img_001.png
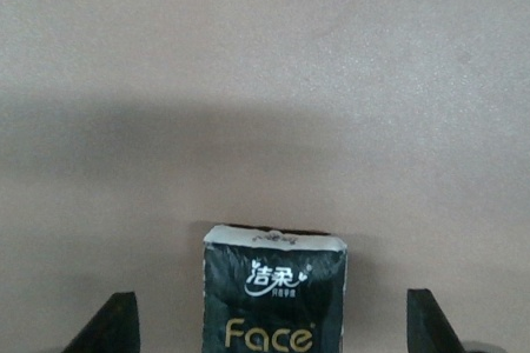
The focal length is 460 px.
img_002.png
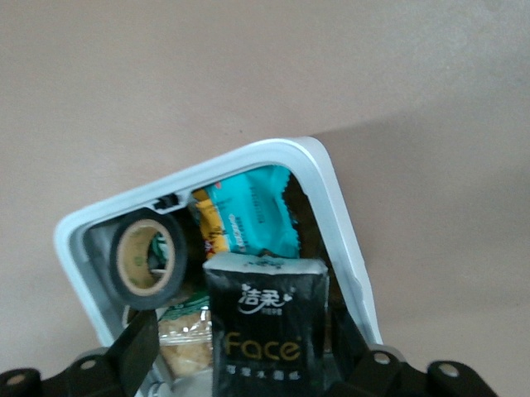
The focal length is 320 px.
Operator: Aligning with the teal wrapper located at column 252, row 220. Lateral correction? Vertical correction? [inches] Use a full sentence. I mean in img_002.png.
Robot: To face the teal wrapper located at column 252, row 220 head-on, the hand should translate 0 inches to the right and 2 inches up.
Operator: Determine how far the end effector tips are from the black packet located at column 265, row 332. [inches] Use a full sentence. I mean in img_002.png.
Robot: Measured at the fingertips, my distance to the black packet located at column 265, row 332 is 1 inch.
